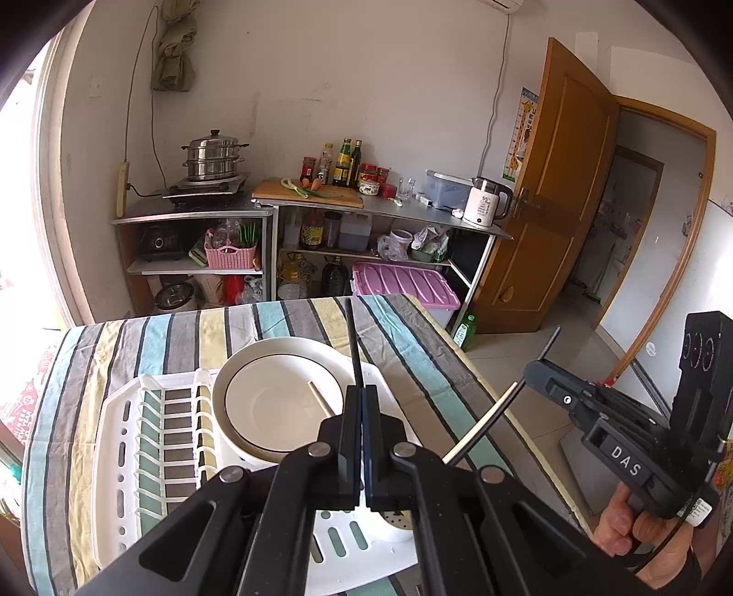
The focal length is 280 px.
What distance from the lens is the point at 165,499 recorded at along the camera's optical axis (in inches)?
7.54

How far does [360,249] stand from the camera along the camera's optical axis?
147.7cm

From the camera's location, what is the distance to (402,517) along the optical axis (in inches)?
7.62

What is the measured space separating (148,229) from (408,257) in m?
1.37

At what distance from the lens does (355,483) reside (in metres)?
0.08

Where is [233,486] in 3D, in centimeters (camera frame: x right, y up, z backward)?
(-3.8, -4.8, -6.5)

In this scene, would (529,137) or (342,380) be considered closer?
(342,380)

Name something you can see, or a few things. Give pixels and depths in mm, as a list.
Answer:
- bowl (274, 404): 278 mm
- white drying rack (137, 412): 255 mm

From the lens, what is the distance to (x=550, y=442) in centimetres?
114.2

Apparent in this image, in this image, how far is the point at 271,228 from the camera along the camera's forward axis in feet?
3.34

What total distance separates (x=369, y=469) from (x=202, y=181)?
1.22 meters

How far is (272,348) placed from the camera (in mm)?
303

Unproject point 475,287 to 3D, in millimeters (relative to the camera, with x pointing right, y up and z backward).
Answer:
(595, 174, -1402)

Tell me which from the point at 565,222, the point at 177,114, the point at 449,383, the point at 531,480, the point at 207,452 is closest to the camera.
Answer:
the point at 207,452

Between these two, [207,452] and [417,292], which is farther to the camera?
[417,292]

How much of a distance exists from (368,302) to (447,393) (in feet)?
0.78

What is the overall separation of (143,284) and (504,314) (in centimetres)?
214.8

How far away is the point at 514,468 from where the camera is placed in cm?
30.5
